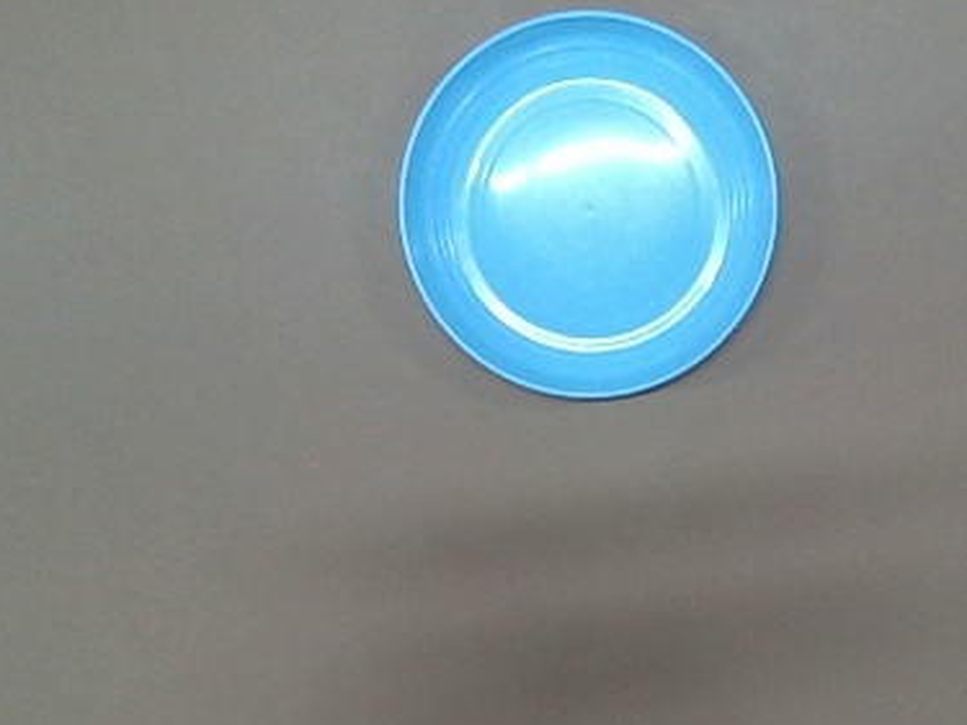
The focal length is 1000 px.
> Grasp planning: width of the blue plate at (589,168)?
The true width of the blue plate at (589,168) is 19.8 cm.
